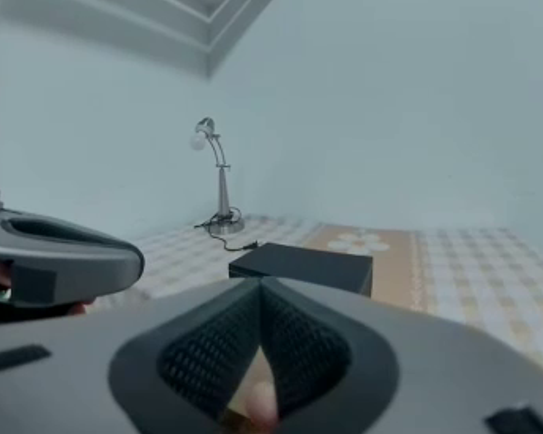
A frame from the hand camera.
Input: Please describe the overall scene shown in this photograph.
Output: The photograph shows a surface covered with a checked cloth set against pale walls, with a metallic lamp and a dark rectangular object resting upon it. Grey gripper parts with dark, textured fingers occupy the foreground, and another grey device is visible at the left.
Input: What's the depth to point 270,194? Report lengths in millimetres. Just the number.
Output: 1010
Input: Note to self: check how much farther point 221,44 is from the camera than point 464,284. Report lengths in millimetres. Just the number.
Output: 543
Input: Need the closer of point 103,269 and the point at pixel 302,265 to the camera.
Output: point 103,269
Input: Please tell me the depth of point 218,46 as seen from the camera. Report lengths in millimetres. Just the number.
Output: 967
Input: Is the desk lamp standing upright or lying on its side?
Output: The desk lamp is standing upright.
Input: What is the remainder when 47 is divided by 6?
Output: The remainder is 5.
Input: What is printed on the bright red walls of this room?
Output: Nothing; the walls are pale and plain.
